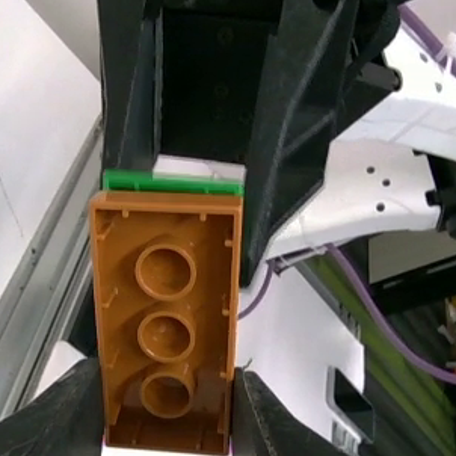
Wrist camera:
Someone facing the camera is told to glance toward the green brick at pixel (115, 178). With 12 o'clock straight ahead, should they glance nearer 3 o'clock or 9 o'clock?
=> 3 o'clock
After a quarter turn clockwise of the image, which of the green brick at pixel (115, 178) or the orange lego brick at pixel (165, 248) lies closer to the left edge?
=> The orange lego brick
Which vertical rule-of-thirds line is the green brick at pixel (115, 178) nearer to: right or left?
=> Left
